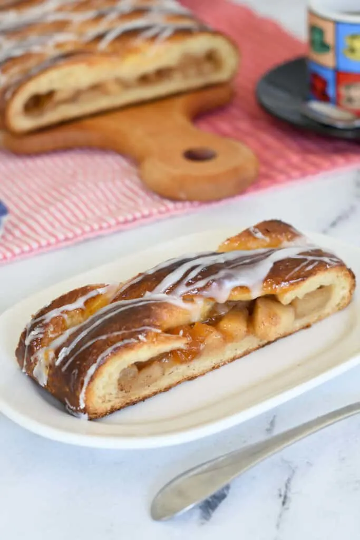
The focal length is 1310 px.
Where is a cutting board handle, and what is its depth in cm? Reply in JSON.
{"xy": [196, 164], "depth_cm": 71.7}
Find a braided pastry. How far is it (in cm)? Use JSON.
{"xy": [181, 317], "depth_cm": 54.2}
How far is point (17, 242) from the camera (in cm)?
68.3
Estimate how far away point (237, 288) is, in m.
0.55
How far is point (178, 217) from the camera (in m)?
0.71
